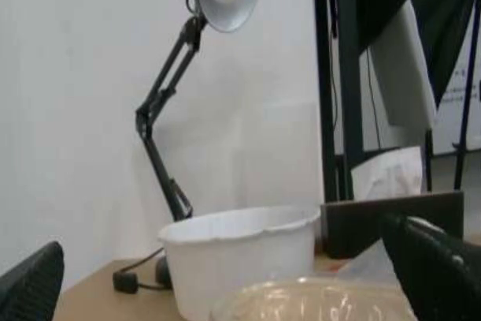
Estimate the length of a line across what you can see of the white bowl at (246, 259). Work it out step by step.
Actual span ≈ 18.1 cm
Opposite edges: (172, 280), (314, 241)
Span in the image = sqrt((314 - 172)^2 + (280 - 241)^2) = 147 px
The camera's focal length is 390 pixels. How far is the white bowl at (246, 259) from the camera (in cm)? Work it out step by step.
Distance = focal length * actual span / span in the image = 390 * 18.1 / 147 = 48.0 cm
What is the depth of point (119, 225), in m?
0.916
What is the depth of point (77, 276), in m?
0.953
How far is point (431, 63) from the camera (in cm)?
119.9
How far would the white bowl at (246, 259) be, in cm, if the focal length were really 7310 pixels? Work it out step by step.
Distance = focal length * actual span / span in the image = 7310 * 18.1 / 147 = 900.1 cm
